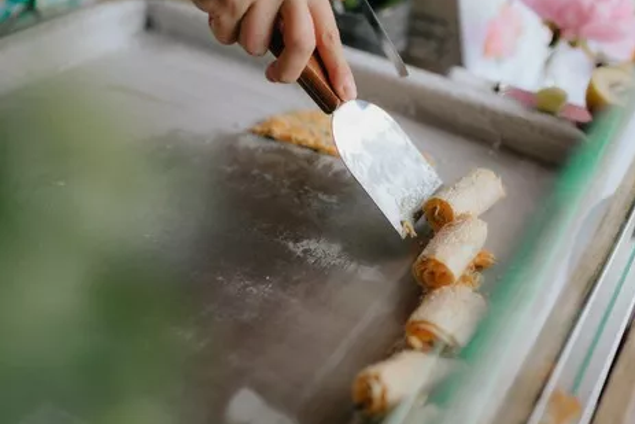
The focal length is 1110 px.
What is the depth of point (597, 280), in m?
0.66
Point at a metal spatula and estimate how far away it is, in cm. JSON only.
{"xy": [372, 148], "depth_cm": 85.5}
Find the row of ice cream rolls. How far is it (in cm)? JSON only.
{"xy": [440, 295], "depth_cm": 76.1}
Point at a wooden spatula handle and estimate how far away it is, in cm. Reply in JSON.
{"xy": [313, 78], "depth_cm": 79.2}
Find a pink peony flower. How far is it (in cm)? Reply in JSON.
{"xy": [586, 6], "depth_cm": 108.4}
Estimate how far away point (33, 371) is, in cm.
72.3
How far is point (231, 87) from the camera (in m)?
1.04
